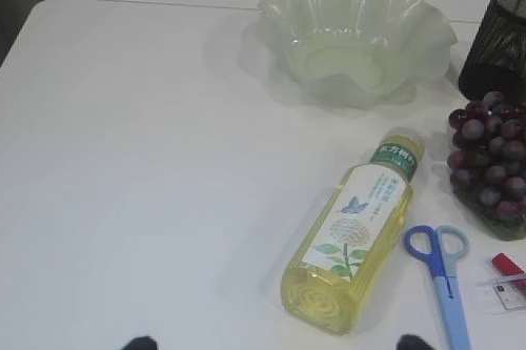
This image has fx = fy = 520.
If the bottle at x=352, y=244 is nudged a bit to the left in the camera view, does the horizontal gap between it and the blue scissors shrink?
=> No.
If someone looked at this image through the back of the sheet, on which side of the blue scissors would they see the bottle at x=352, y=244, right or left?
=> Right.
